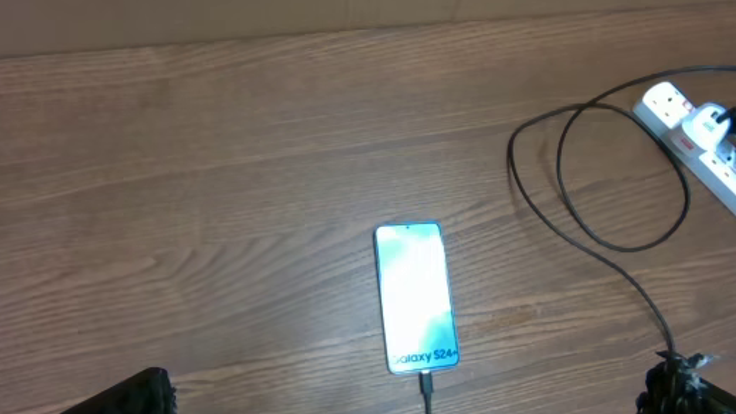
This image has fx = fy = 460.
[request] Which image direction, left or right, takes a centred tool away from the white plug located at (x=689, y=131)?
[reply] Left.
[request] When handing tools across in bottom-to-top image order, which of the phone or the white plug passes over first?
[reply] The phone.
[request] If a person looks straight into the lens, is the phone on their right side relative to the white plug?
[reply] Yes.
